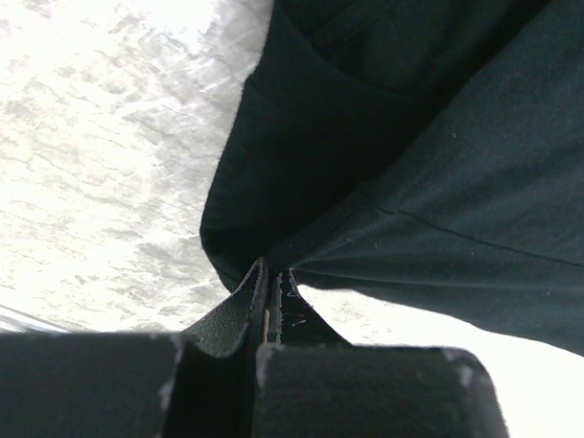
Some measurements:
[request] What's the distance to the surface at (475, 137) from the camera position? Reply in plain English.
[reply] The camera is 15 cm from the surface at (475, 137).
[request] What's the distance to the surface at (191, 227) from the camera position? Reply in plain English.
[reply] The camera is 19 cm from the surface at (191, 227).
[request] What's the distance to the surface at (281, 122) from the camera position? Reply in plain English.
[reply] The camera is 15 cm from the surface at (281, 122).
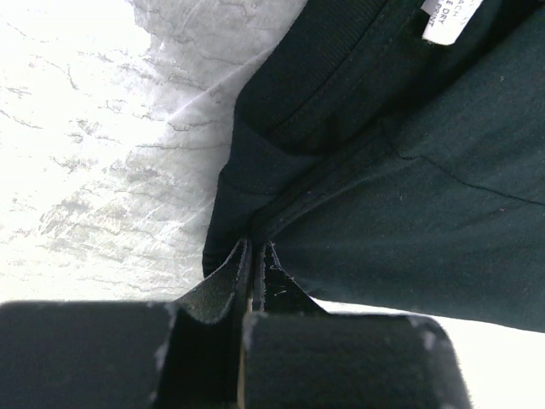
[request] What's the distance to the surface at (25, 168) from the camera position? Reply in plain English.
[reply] The camera is 11 cm from the surface at (25, 168).
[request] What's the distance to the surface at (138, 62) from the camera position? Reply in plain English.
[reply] The camera is 10 cm from the surface at (138, 62).
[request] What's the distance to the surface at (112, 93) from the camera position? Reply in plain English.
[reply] The camera is 10 cm from the surface at (112, 93).
